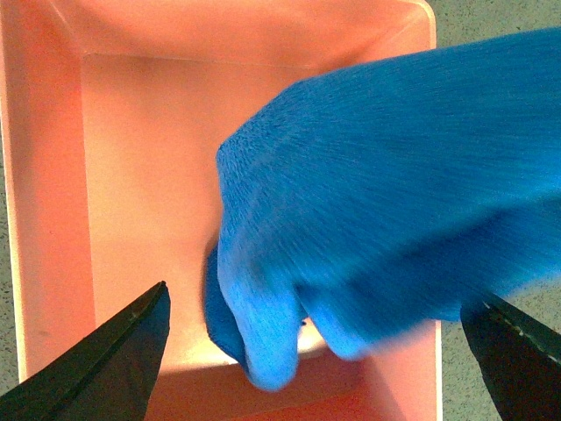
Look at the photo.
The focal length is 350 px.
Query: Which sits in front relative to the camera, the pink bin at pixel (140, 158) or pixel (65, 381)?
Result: Pixel (65, 381).
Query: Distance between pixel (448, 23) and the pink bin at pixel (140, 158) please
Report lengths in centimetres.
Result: 32.1 cm.
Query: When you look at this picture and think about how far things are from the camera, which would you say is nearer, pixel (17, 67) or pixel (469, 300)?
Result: Pixel (469, 300).
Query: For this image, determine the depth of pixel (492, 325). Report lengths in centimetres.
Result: 8.6 cm.
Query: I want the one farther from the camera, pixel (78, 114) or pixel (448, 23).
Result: Pixel (448, 23).
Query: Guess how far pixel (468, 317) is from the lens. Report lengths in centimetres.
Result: 9.4 cm.
